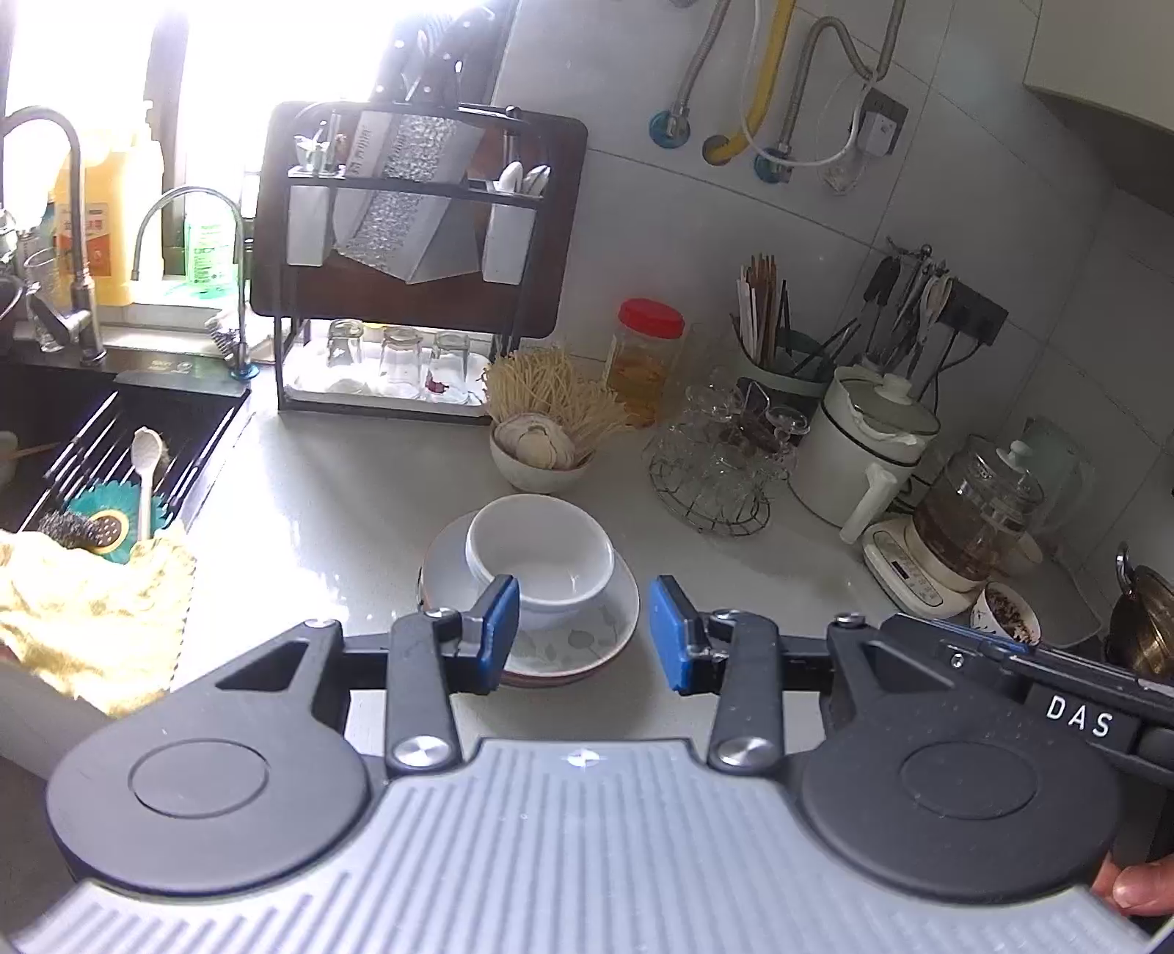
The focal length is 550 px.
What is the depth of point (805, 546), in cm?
67.6
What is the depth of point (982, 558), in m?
0.587
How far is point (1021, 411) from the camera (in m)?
1.004
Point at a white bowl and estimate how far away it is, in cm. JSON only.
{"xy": [544, 541], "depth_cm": 48.9}
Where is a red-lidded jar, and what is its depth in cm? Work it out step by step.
Position in the image: (646, 343)
Edges: (609, 353), (670, 370)
Size in pixels = sqrt((670 - 609)**2 + (370 - 353)**2) = 63 px
Actual size ~ 8.7 cm
Depth = focal length * actual size / size in pixels = 550 * 8.7 / 63 = 76.0 cm
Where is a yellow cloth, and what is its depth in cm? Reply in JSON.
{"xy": [132, 637], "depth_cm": 32.3}
